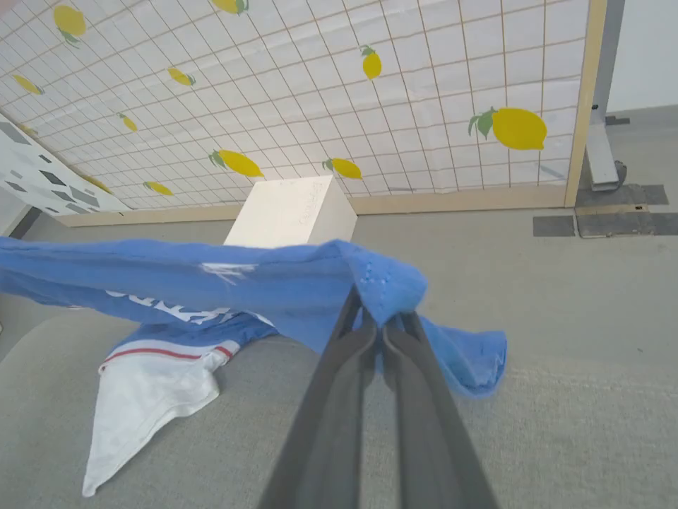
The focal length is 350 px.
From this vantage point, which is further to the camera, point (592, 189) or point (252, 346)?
point (592, 189)

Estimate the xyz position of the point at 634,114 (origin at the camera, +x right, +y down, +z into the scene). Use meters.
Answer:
(0.589, -0.280, 0.635)

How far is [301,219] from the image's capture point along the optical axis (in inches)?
28.65

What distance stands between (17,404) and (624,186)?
98.6cm

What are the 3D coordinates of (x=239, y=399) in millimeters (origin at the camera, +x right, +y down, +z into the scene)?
(-83, 121, 298)

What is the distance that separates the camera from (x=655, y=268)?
0.52 metres

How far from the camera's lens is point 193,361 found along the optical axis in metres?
0.33

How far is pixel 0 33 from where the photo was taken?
0.68m

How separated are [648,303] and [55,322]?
878 millimetres

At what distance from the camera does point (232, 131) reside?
74.3 centimetres

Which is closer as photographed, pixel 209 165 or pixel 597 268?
pixel 597 268

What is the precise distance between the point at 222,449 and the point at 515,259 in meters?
0.57

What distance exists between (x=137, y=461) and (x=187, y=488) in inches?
2.47

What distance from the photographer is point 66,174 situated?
1.09 m

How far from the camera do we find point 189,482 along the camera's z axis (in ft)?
0.87

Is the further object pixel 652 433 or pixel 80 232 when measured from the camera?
pixel 80 232

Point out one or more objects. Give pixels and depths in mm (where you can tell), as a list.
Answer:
- lemon-patterned screen (337, 85): 577 mm
- white box (292, 213): 754 mm
- grey table (585, 439): 189 mm
- garment (196, 283)

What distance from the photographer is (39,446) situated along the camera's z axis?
0.35m
